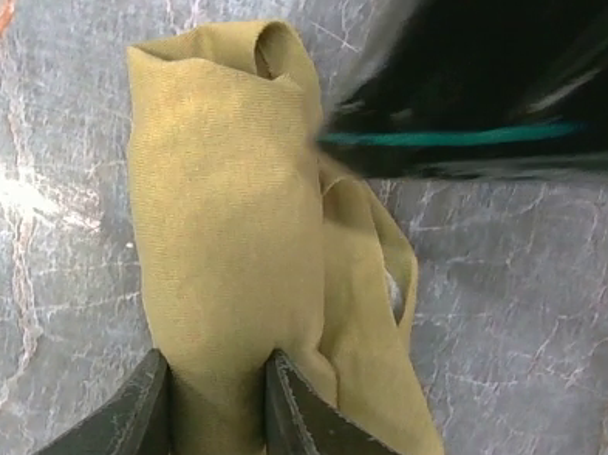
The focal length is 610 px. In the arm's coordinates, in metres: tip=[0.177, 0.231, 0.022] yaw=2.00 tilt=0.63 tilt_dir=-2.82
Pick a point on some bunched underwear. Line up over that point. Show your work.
Bunched underwear: pixel (222, 220)
Going straight down, the gripper lands at: (218, 367)
Gap right in the picture ≈ 0.000 m
Gap up in the picture ≈ 0.038 m
Picture right, in the arm's axes = (cos(yaw), sin(yaw)) = (cos(2.00), sin(2.00)) = (-0.416, 0.909)
Picture up, in the arm's axes = (-sin(yaw), cos(yaw)) = (-0.909, -0.416)
Move = gap right × picture right + gap up × picture up = 0.000 × (-0.416, 0.909) + 0.038 × (-0.909, -0.416) = (-0.035, -0.016) m
New position = tip + move = (0.177, 0.231) + (-0.035, -0.016) = (0.142, 0.215) m
Length of the move = √((-0.035)² + (-0.016)²) = 0.038 m
Already lined up (within 0.02 m)? 0.038 ≥ 0.02, so no
